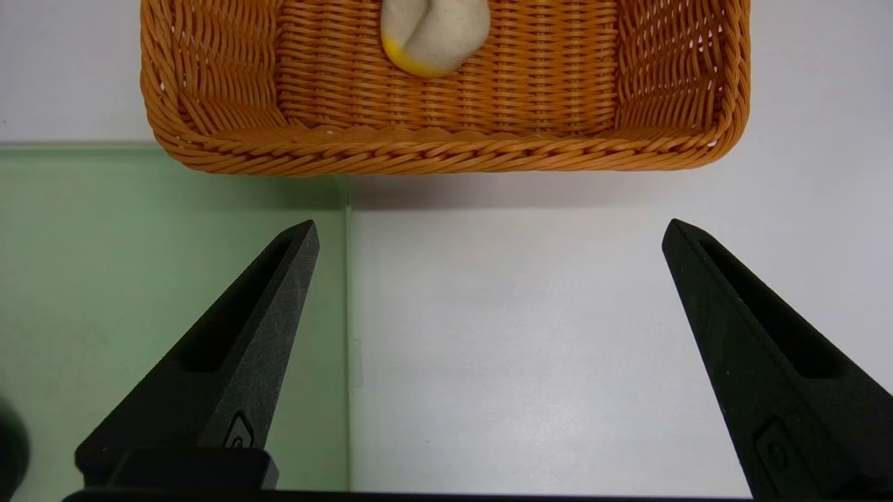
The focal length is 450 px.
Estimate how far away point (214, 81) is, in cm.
23.8
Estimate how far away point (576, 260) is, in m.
0.309
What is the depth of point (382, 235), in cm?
30.3
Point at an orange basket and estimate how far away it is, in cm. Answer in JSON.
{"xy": [603, 84], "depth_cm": 29.7}
